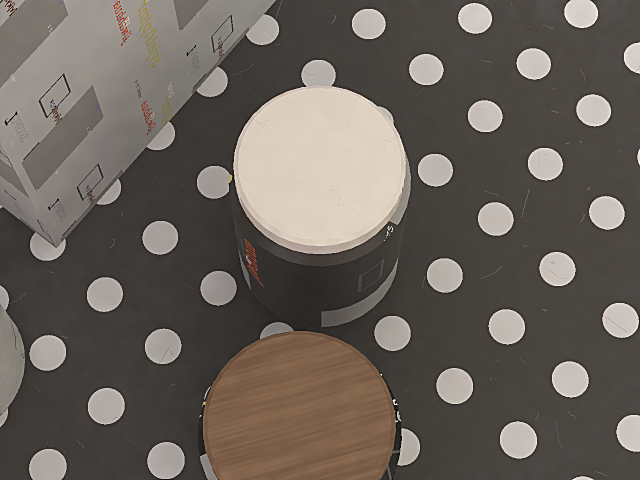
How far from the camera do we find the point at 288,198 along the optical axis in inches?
24.67

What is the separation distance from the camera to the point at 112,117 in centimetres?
70.5

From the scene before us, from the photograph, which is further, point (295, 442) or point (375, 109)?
point (375, 109)

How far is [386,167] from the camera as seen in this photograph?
631 millimetres

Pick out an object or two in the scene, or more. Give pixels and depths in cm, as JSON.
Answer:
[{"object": "jar", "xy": [319, 204], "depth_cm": 62.6}]

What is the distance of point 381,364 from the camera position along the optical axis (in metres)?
0.732

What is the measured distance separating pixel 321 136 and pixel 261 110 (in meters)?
0.029

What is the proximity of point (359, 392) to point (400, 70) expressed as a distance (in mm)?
238

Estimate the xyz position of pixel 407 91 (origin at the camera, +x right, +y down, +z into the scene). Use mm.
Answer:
(46, -78, 780)

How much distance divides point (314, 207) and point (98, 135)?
0.441 ft

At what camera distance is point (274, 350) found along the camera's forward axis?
60.8 centimetres

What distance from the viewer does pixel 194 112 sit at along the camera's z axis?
0.776 meters

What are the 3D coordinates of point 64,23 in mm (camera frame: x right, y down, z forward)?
(-103, -88, 599)

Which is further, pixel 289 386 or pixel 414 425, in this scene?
pixel 414 425

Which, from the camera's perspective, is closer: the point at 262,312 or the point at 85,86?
the point at 85,86

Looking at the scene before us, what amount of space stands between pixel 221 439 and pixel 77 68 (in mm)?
172

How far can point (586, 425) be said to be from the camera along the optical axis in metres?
0.723

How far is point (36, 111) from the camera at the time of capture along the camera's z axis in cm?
62.9
